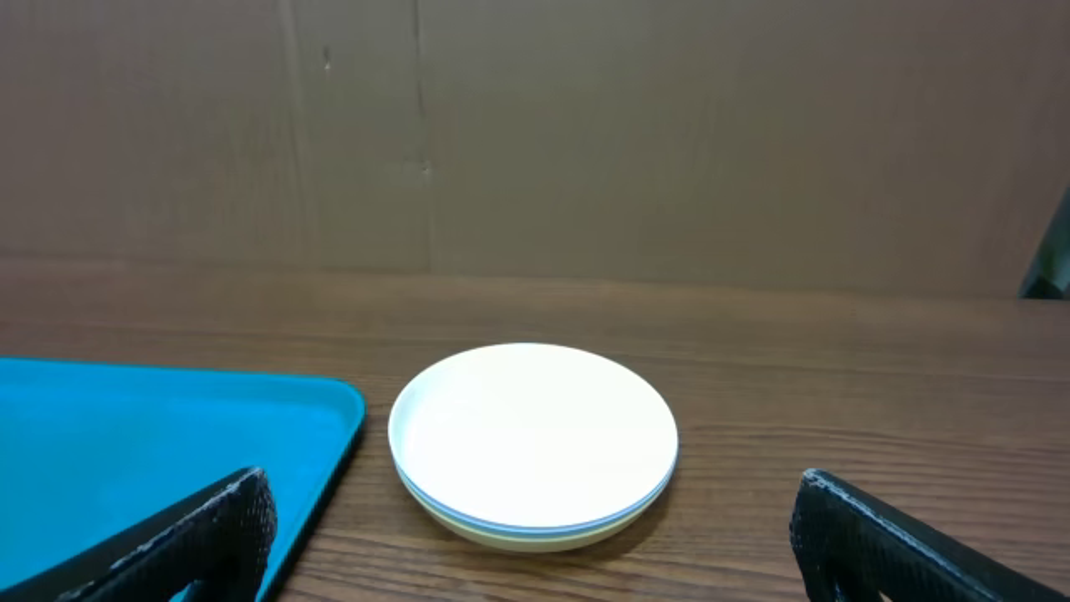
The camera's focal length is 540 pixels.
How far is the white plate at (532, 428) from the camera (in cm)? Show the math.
Physical span ≈ 18.0 cm
Opposite edges: (390, 435), (676, 435)
Apparent span = 676 - 390 = 286 px
Depth = focal length × physical span / apparent span = 540 × 18.0 / 286 = 34.0 cm
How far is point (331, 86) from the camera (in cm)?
56.6
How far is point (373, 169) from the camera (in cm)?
59.9
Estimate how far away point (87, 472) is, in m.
0.341
